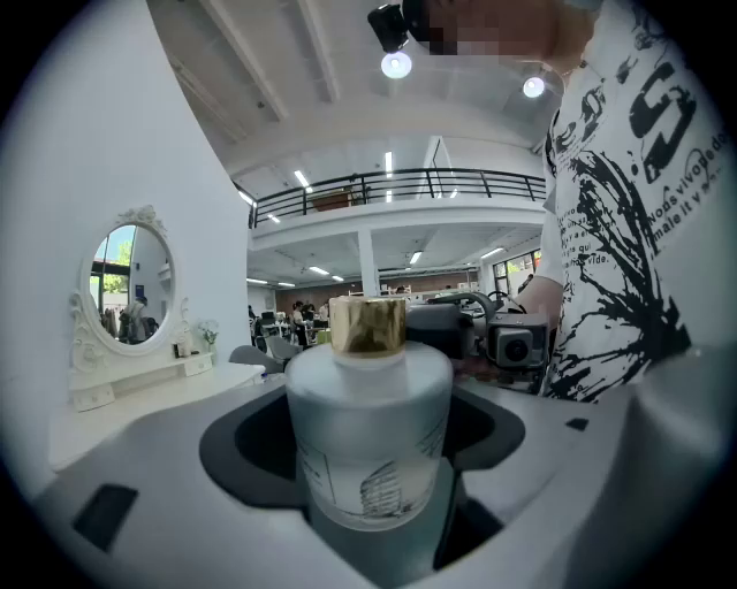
the spot at pixel (291, 244) distance to camera = 3.31 m.
estimated 3D distance, the spot at pixel (253, 287) to the gold cap located at (369, 324) = 7.11 m.
Euclidean distance the spot at pixel (514, 193) to the spot at pixel (319, 408) = 4.89 m.
the gold cap located at (369, 324) z-depth = 0.08 m.
farther item, the spot at pixel (412, 177) vs the spot at pixel (319, 408) = The spot at pixel (412, 177).
the spot at pixel (253, 287) z-depth = 5.76 m.
the spot at pixel (514, 193)-the spot at pixel (228, 299) closer to camera = The spot at pixel (228, 299).
3D dist the spot at pixel (228, 299) to the spot at pixel (494, 249) = 5.82 m.
